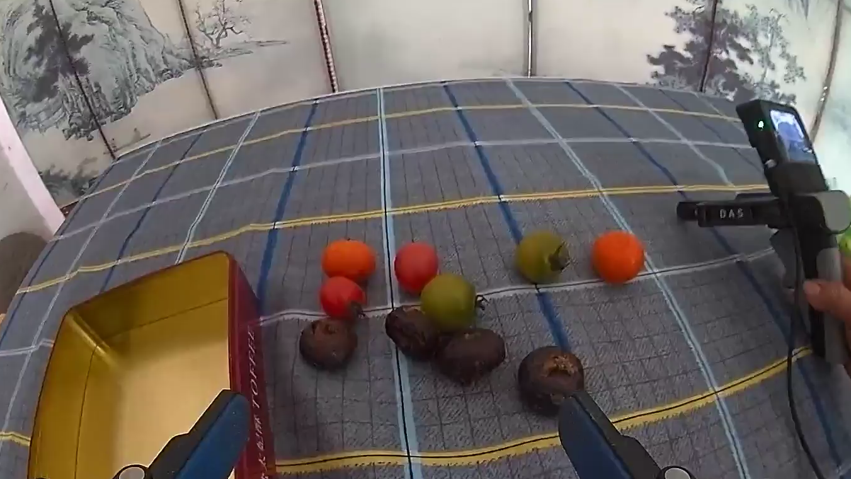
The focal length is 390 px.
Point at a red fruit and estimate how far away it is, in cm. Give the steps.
Position in the image: (417, 264)
Opposite edges: (398, 282), (432, 246)
Span in pixels = √((432 - 398)² + (282 - 246)²) = 50 px
Real span ≈ 3.4 cm
Depth = focal length · real span / span in pixels = 390 · 3.4 / 50 = 26.5 cm
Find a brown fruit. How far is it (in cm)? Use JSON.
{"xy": [550, 372], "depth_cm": 19.3}
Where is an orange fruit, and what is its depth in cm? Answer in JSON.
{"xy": [616, 256], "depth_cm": 23.8}
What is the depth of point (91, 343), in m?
0.255
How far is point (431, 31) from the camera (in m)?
0.771
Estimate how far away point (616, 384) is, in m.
0.205
